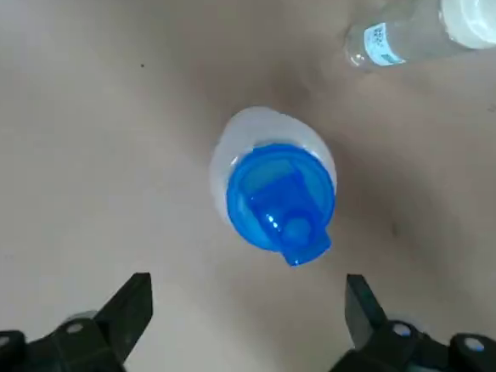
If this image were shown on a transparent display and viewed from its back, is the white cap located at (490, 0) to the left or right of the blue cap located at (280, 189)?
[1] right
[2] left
[2] left
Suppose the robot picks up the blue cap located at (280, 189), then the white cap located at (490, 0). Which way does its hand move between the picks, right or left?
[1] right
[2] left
[1] right
